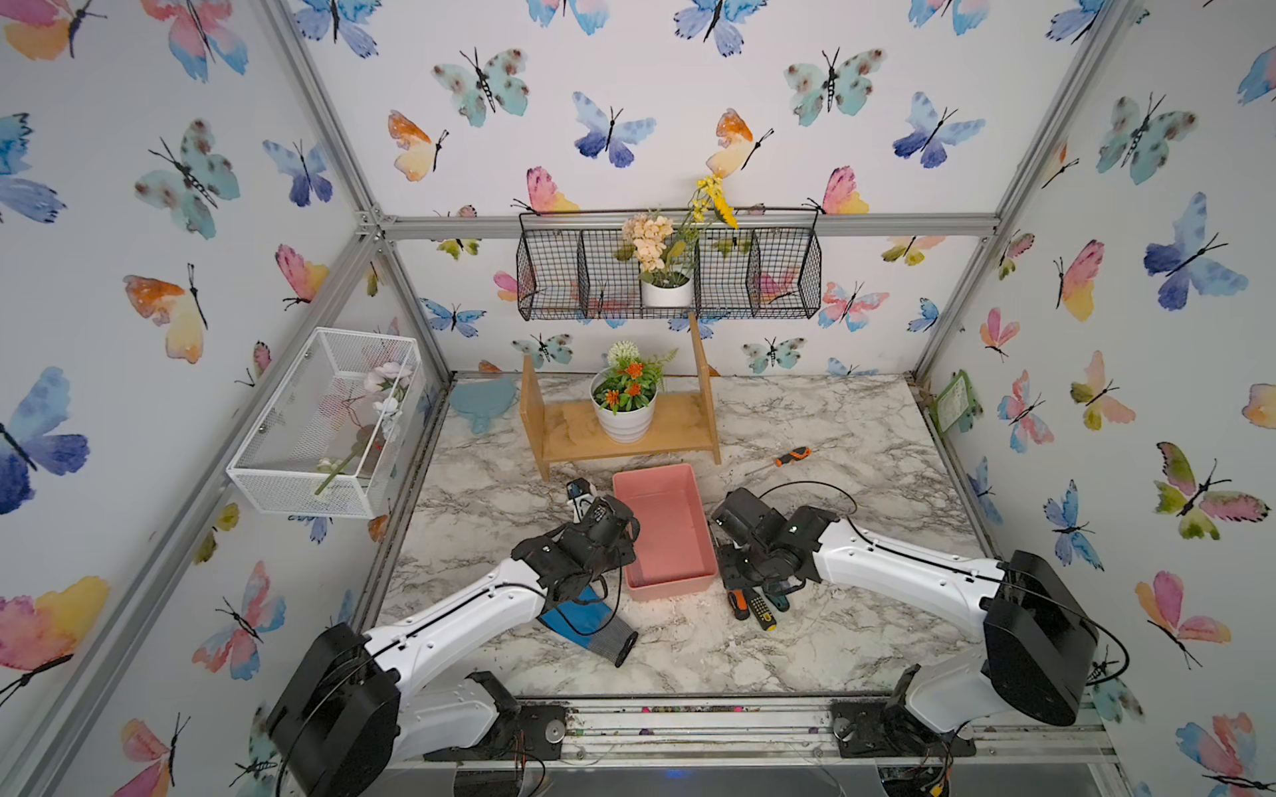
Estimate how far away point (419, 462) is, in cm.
113.2
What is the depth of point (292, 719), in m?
0.428
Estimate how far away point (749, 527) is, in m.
0.659
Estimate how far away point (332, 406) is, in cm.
78.4
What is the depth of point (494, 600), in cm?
52.2
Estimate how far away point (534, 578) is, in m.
0.562
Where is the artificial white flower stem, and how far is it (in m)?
(384, 381), 0.782 m
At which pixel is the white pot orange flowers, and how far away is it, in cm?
(625, 392), 90.1 cm
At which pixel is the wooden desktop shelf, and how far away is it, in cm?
(563, 430), 103.5 cm
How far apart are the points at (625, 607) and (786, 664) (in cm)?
28.3
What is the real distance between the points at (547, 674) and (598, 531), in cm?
34.0
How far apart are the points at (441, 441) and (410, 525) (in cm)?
20.5
